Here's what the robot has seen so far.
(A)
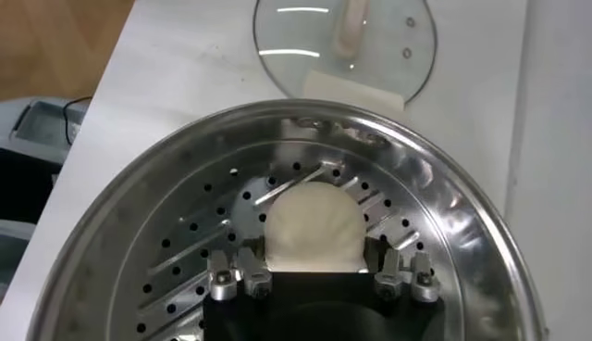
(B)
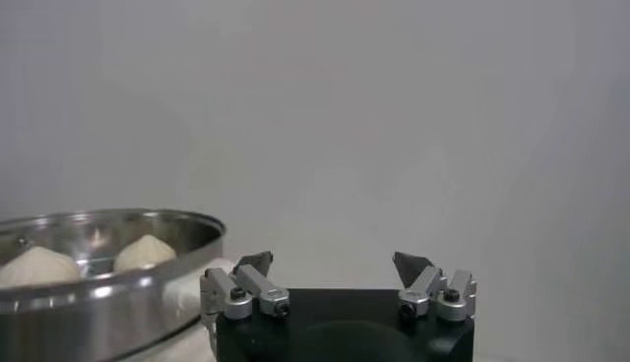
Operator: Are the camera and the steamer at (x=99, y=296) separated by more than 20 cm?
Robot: yep
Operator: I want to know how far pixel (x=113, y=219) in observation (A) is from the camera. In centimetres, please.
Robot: 18.9
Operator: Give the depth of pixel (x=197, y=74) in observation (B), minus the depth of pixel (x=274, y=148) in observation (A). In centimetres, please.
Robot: 37.1
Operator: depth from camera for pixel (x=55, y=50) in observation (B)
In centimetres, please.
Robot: 73.5
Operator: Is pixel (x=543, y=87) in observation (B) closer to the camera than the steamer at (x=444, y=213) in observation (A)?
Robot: nope
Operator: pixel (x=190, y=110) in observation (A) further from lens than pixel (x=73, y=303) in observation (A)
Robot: yep
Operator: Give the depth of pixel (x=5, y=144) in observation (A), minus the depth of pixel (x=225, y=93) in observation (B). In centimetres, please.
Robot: 19.8
